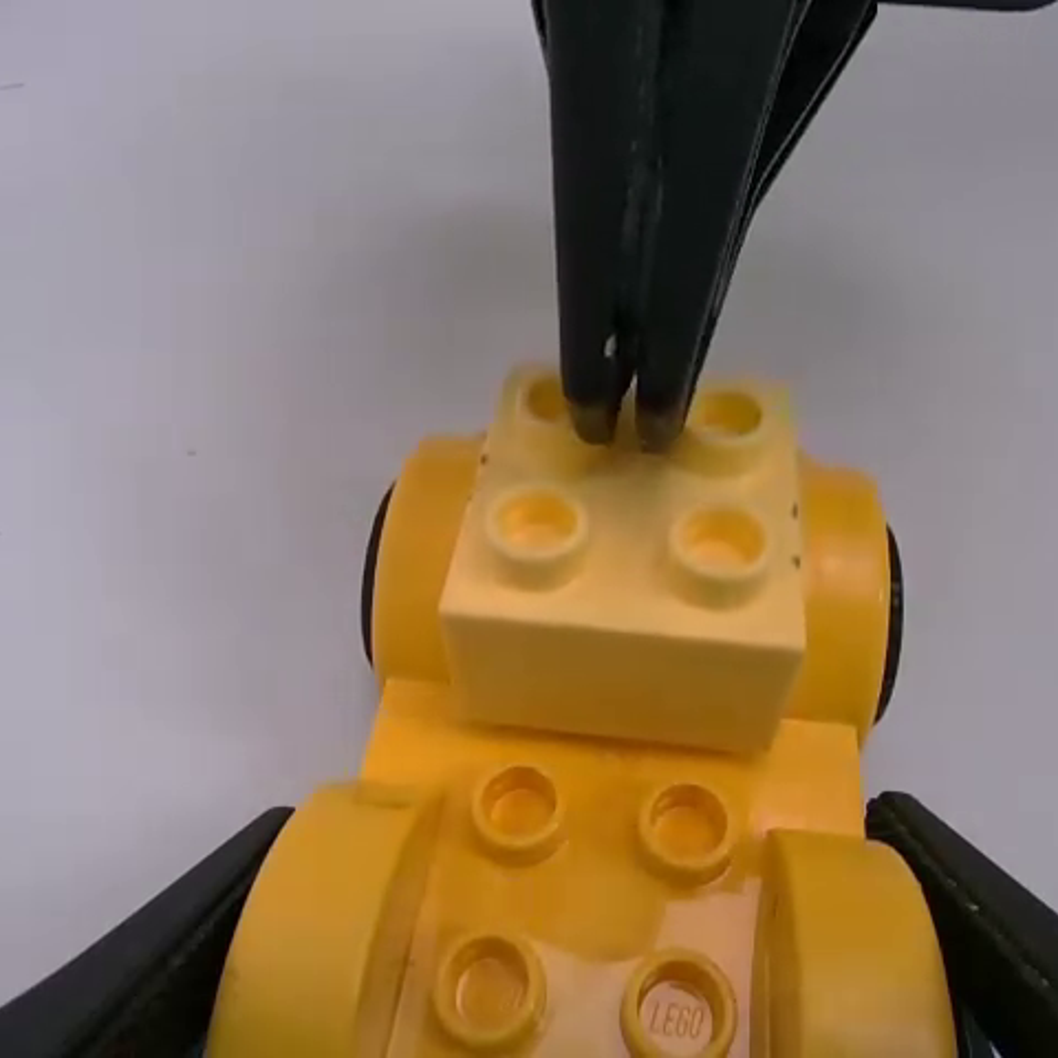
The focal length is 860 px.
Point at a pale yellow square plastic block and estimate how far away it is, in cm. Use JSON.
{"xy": [627, 596], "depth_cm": 7.9}
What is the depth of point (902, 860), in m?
0.075
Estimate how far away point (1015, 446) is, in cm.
14.6
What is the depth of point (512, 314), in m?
0.167
